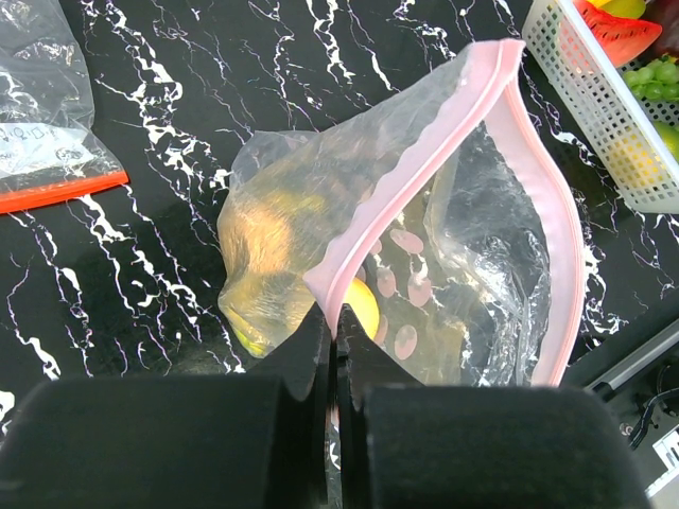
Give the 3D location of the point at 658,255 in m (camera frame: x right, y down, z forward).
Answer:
(0.400, -0.004, 0.515)

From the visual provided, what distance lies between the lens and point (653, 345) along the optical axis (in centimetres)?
49.7

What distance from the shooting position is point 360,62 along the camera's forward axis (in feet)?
1.612

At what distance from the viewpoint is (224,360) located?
42.5cm

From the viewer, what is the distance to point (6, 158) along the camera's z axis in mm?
396

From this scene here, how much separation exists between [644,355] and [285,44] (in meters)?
0.566

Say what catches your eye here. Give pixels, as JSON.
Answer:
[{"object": "pink zipper", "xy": [424, 175]}, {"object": "bag", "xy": [467, 286]}]

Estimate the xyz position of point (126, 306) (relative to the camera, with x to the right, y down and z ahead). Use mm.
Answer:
(-218, 49, 418)

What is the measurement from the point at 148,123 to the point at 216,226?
0.448 feet

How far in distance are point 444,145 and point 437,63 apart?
19.16 inches

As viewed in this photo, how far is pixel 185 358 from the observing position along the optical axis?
419 mm

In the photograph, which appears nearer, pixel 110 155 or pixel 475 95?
pixel 475 95

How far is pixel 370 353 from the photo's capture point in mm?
98

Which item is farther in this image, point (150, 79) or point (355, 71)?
point (355, 71)

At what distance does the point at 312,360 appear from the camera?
0.092m

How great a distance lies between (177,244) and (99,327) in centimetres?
11.2

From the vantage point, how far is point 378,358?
95mm

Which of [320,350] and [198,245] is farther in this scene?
[198,245]
